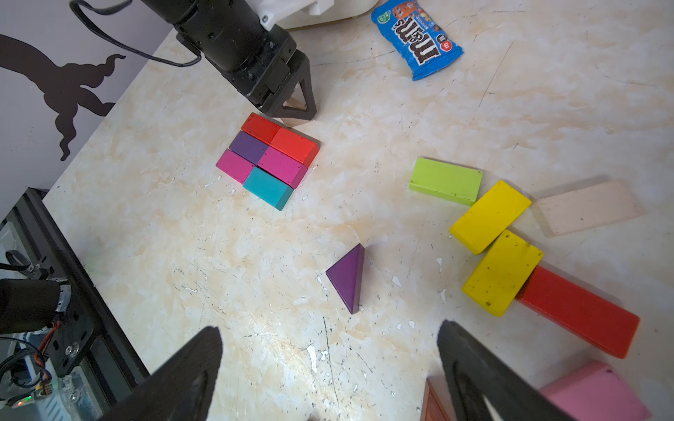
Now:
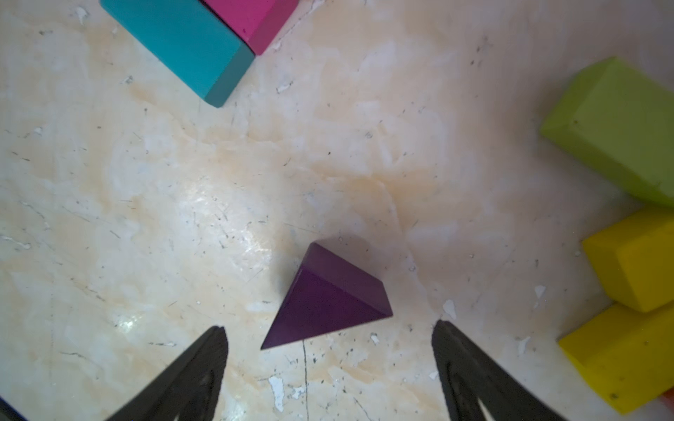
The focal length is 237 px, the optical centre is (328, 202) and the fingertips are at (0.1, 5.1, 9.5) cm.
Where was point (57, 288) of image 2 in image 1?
[204, 311]
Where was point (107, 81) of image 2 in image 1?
[239, 211]
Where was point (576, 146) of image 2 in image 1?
[422, 189]
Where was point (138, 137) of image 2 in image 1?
[248, 229]
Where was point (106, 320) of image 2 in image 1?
[224, 326]
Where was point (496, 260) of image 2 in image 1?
[411, 249]
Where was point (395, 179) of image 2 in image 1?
[354, 222]
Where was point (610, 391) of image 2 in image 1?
[485, 301]
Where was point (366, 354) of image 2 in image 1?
[358, 319]
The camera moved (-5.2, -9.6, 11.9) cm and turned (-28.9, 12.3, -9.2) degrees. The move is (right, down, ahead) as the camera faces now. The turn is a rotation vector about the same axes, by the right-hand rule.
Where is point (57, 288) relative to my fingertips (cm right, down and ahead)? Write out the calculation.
Match in image 1: (204, 311)
Lens distortion: small
Corrected for the turn = (204, 311) rotated by (28.9, -12.3, 9.2) degrees = (135, 164)
Disparity in y = 164 − 288 = -124 px
Pixels from centre = 164 − 202 = -38 px
Depth = (focal length × move down − pixels from centre × move ahead) ÷ disparity = (237 × (-9.6) − (-38) × 11.9) ÷ (-124) = (-2275.2 − (-452.2)) ÷ (-124) = -1823 ÷ (-124) = 14.7 cm
Right of the camera ≈ -16.9 cm
Down from the camera ≈ 5.1 cm
Offset = (right, down, depth) − fingertips = (-16.9, 5.1, 14.7) − (0.1, 5.1, 9.5) = (-17.0, 0.0, 5.2) cm
Would closing now pinch that exact spot? no
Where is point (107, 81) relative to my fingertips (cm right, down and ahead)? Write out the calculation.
Match in image 1: (239, 211)
Lens distortion: small
Corrected for the turn = (239, 211) rotated by (28.9, -12.3, 9.2) degrees = (166, 51)
Disparity in x = 166 − 107 = 59 px
Pixels from centre = 166 − 328 = -162 px
Depth = (focal length × move right − pixels from centre × move ahead) ÷ disparity = (237 × (-5.2) − (-162) × 11.9) ÷ 59 = (-1232.4 − (-1927.8)) ÷ 59 = 695.4 ÷ 59 = 11.8 cm
Right of the camera ≈ -11.1 cm
Down from the camera ≈ -5.7 cm
Offset = (right, down, depth) − fingertips = (-11.1, -5.7, 11.8) − (0.1, 5.1, 9.5) = (-11.2, -10.8, 2.3) cm
Would closing now pinch that exact spot? no
